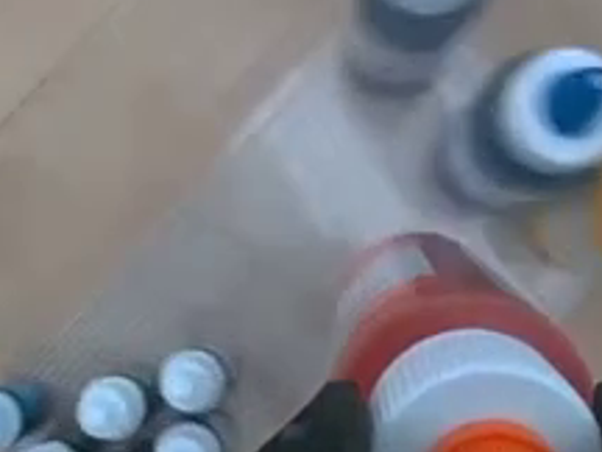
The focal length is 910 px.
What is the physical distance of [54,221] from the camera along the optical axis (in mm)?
294

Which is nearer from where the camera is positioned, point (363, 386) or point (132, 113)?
point (363, 386)

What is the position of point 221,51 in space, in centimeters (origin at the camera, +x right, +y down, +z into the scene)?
(-2.4, -5.5, 29.8)

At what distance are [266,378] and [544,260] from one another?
0.326ft

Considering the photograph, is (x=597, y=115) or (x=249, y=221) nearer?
(x=597, y=115)

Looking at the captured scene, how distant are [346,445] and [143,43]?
231mm

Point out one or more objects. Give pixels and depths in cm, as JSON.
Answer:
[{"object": "orange-red bottle", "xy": [455, 428], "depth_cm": 9.2}]

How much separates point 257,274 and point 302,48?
7.4 centimetres

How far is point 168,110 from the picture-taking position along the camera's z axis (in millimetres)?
296

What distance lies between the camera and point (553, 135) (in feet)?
0.655

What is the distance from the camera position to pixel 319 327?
11.45 inches

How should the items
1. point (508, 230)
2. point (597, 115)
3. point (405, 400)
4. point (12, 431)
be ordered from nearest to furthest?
point (405, 400) → point (597, 115) → point (12, 431) → point (508, 230)

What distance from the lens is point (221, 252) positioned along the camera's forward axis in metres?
0.293

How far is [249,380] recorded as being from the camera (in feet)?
0.953

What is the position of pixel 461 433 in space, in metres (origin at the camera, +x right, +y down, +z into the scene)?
(0.017, 0.022, 0.091)

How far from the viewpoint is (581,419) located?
0.091 m

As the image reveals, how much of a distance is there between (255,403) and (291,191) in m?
0.069

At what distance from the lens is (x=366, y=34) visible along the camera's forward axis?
0.848 ft
